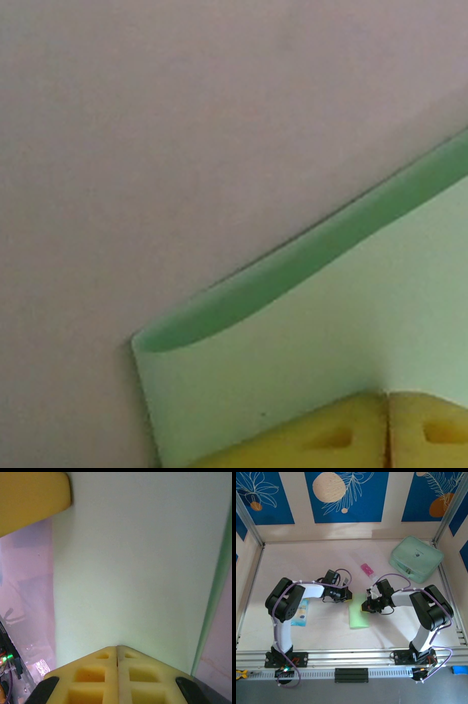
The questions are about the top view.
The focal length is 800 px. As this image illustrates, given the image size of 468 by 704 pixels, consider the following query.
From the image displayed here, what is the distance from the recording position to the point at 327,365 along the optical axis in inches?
3.47

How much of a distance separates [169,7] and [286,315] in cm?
3.4

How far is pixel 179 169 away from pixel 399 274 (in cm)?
3.5

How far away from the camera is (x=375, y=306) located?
0.297 ft

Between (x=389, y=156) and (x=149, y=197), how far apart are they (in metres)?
0.030

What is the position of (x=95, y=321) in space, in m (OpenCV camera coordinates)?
(-0.011, 0.007, 0.068)

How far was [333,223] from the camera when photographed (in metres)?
0.082

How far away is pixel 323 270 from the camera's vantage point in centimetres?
8.3

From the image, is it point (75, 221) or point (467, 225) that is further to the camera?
point (467, 225)

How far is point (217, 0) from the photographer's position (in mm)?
66

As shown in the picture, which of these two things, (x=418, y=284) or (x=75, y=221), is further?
(x=418, y=284)

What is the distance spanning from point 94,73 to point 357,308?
0.042 m

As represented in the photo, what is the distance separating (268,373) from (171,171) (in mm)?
26

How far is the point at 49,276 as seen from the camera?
64 millimetres

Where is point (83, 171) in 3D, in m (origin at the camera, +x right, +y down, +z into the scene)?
(-0.011, -0.005, 0.063)

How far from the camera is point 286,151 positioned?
0.075m

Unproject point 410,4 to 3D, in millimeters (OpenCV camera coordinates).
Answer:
(18, -24, 80)

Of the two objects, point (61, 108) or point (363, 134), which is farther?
point (363, 134)

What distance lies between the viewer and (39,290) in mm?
64

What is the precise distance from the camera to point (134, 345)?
0.234 feet
